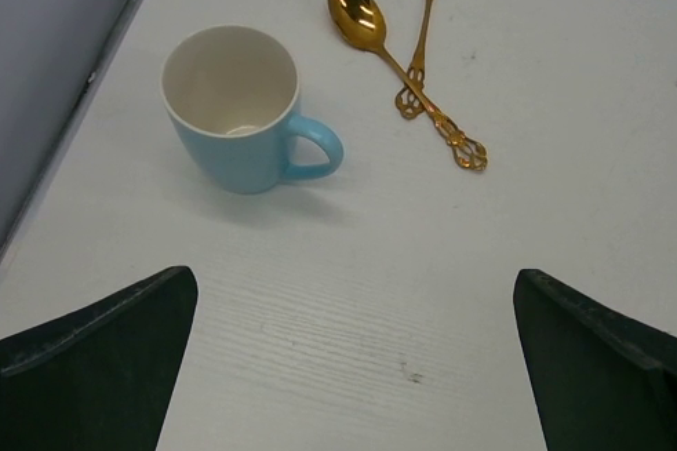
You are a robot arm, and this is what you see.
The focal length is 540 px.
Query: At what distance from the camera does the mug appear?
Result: The depth at the mug is 39.3 centimeters.
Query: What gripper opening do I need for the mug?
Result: The estimated width of the mug is 7.8 centimeters.
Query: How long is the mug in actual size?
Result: Based on the photo, the length of the mug is estimated at 11.6 centimeters.
